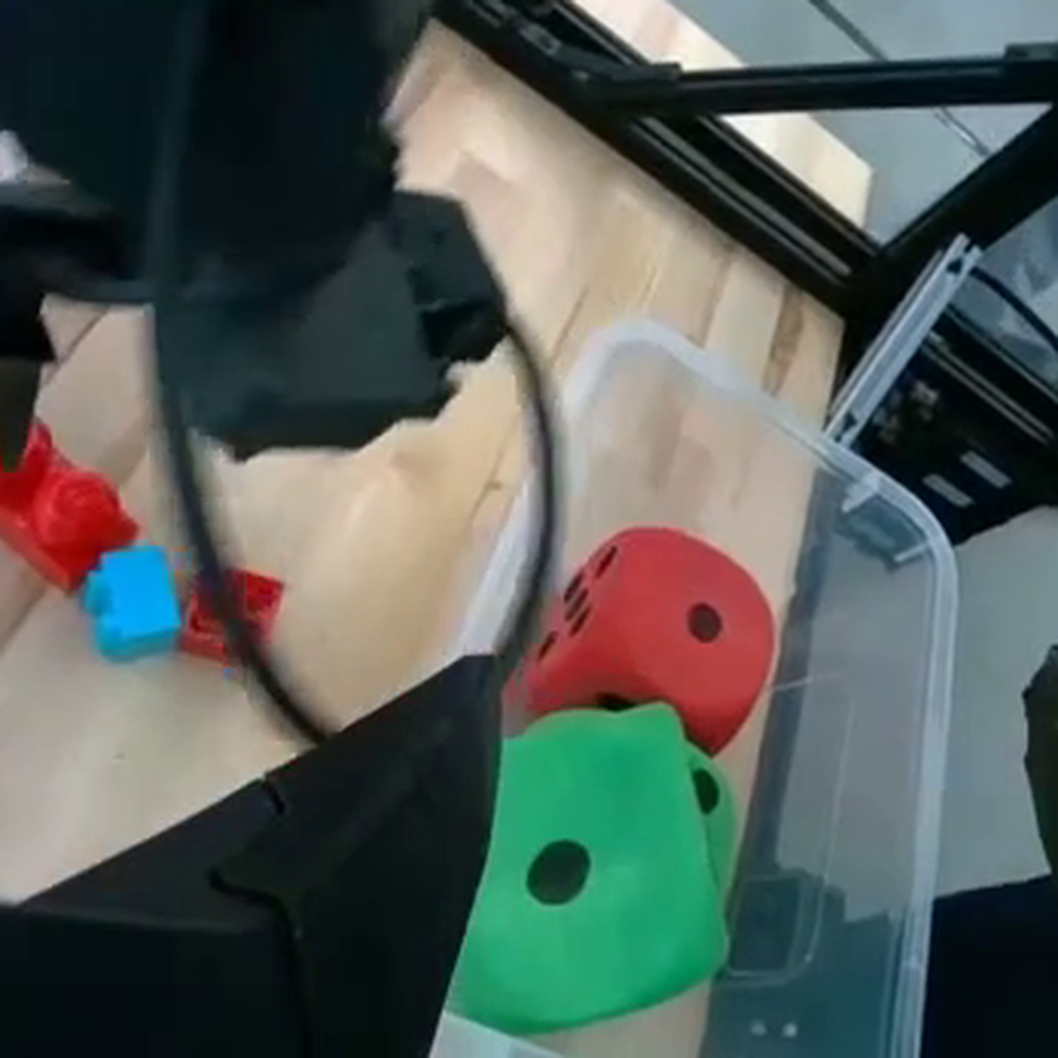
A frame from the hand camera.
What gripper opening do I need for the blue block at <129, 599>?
Best guess: 0.030 metres.
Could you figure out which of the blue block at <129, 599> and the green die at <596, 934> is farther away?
The blue block is deeper.
